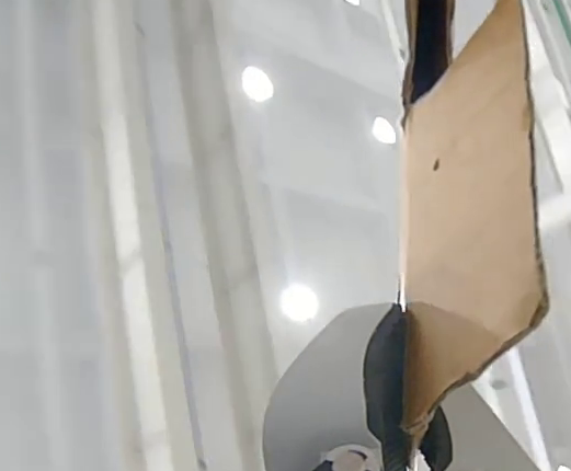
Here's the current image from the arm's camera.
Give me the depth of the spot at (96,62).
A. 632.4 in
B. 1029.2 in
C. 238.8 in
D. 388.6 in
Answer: C
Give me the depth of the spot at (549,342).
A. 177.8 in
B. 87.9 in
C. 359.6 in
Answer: A
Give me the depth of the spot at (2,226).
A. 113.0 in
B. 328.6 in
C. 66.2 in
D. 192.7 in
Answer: D
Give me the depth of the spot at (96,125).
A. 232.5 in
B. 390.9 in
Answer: A
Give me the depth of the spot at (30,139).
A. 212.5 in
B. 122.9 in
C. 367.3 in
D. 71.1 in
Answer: A
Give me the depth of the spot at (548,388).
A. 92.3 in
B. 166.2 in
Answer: B
